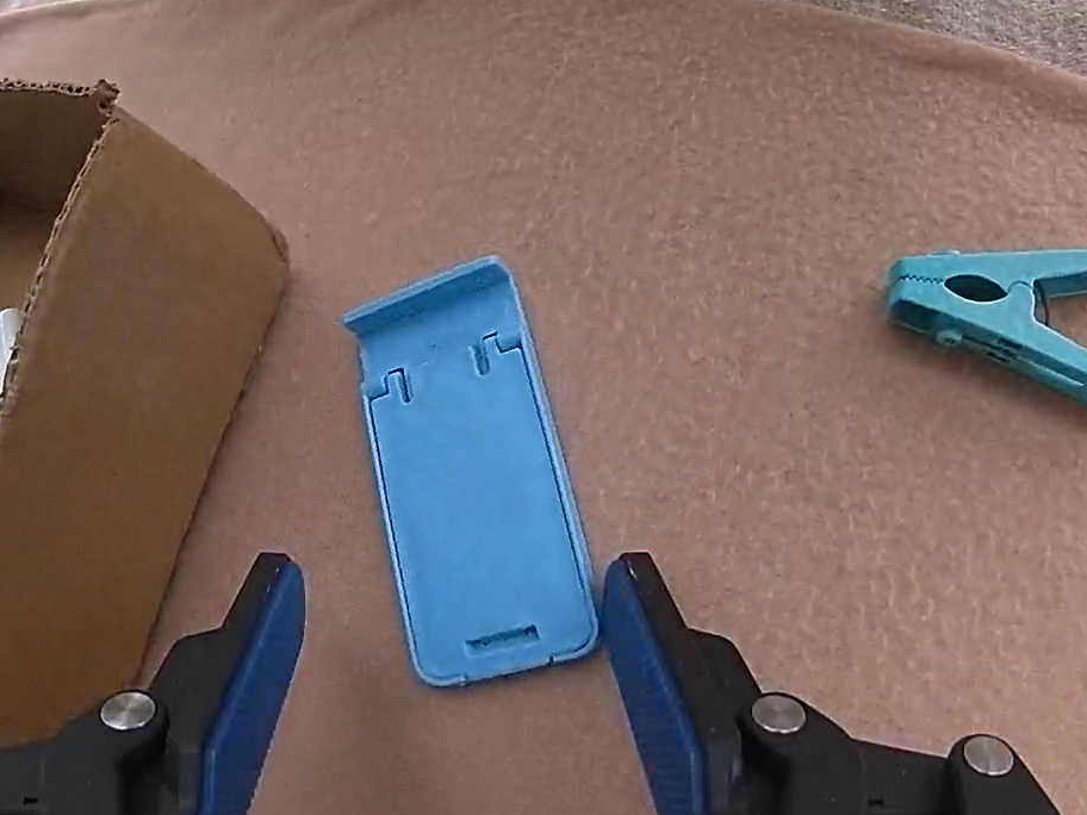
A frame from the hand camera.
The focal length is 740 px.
If the robot picked up the box at pixel (x=115, y=387), it would carry it to the flat blue phone stand at pixel (x=476, y=458) by moving it to the right in the frame.
direction to move the teal clothespin to reach the flat blue phone stand at pixel (x=476, y=458), left or right: left
For the flat blue phone stand at pixel (x=476, y=458) versus the teal clothespin in the camera frame, the vertical direction is down.
